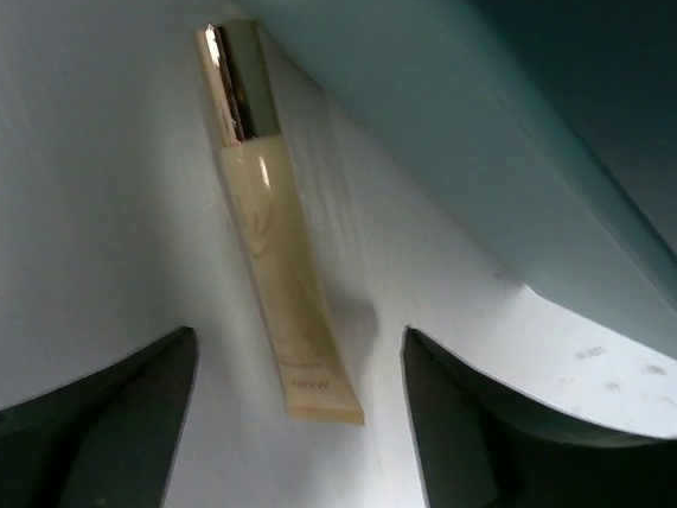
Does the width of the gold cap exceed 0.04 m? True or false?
false
